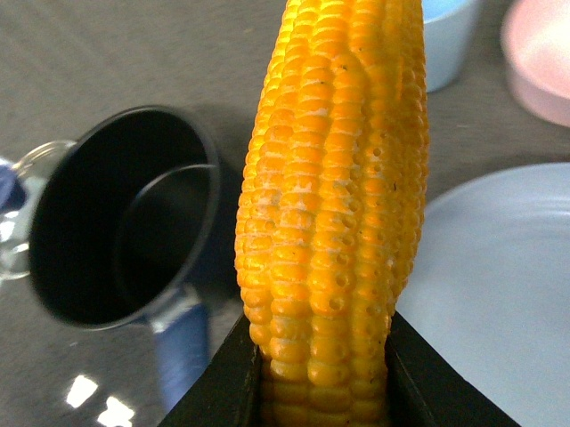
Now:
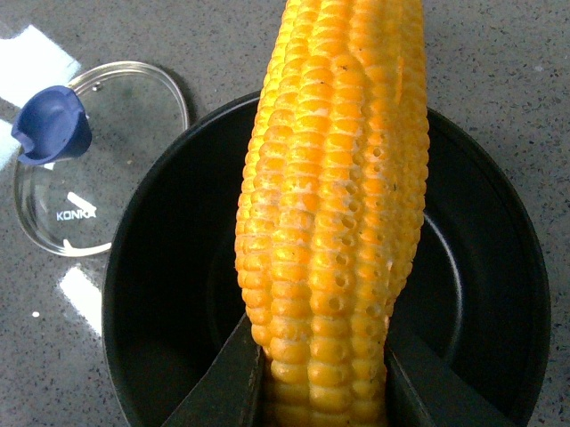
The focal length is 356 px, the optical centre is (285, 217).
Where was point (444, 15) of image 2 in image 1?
[231, 60]
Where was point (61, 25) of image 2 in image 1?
[3, 134]
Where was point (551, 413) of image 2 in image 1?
hidden
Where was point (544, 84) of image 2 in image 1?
hidden
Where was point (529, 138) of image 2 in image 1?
hidden
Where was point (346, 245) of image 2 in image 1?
moved
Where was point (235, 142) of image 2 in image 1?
[99, 159]
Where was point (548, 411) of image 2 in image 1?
hidden
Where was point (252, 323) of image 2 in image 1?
on the gripper
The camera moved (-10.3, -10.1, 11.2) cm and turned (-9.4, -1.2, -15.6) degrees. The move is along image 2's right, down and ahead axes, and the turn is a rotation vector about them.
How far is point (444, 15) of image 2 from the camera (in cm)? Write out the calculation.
Match in image 1: (231, 60)
Lens distortion: small
Without the rotation = (231, 60) rotated by (9.4, 1.2, 15.6) degrees = (290, -24)
Disparity in x = 290 - 444 = -154 px
Pixels from centre = 290 - 285 = 5 px
Depth = (focal length * move right - pixels from centre * move ahead) / disparity = (356 * (-10.3) - 5 * 11.2) / (-154) = (-3666.8 - 56) / (-154) = -3722.8 / (-154) = 24.2 cm
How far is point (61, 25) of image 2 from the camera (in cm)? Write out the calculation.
Match in image 1: (3, 134)
Lens distortion: small
Without the rotation = (3, 134) rotated by (9.4, 1.2, 15.6) degrees = (38, -6)
Disparity in y = -6 - 25 = -31 px
Pixels from centre = -6 - 217 = -223 px
Depth = (focal length * move down - pixels from centre * move ahead) / disparity = (356 * (-10.1) - (-223) * 11.2) / (-31) = (-3595.6 - (-2497.6)) / (-31) = -1098 / (-31) = 35.4 cm
